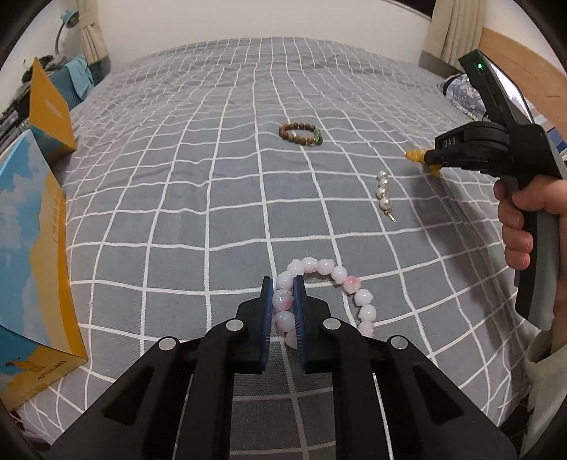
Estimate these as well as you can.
How far is the surface at (411, 99) from me, looking through this camera?
50.1 centimetres.
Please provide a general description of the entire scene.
Several beaded items are spread out on a grey bedcover patterned with white grid lines. The dark jaws of a gripper reach in from the bottom edge, while a hand on the right holds another black device with a yellow-orange item near its tip. A blue and orange box-like object stands along the left side.
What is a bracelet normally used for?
A bracelet is normally worn around the wrist as jewellery.
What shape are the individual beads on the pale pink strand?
The individual beads are round.
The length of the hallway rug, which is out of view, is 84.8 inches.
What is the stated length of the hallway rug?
84.8 inches
